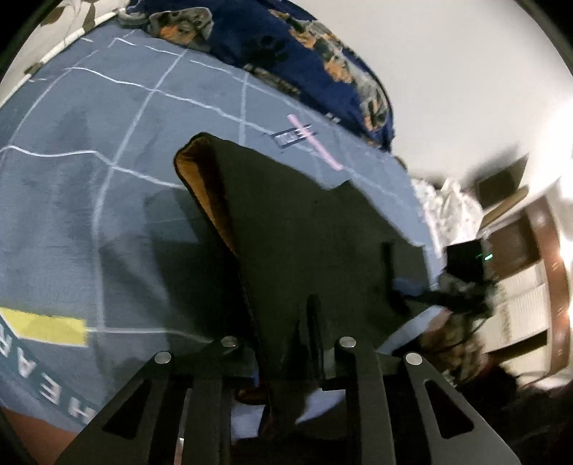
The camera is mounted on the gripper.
straight-line distance the surface at column 159, row 183 to the surface at column 419, row 90: 86 cm
the surface at column 253, row 115 distance to camera: 27 cm
which nearer the surface at column 419, row 90 or the surface at column 327, row 72: The surface at column 327, row 72
more remote of the surface at column 159, row 183 and the surface at column 148, row 262: The surface at column 159, row 183
distance from camera to the surface at column 167, row 160: 16 cm
the surface at column 429, row 199 camera range: 104 cm
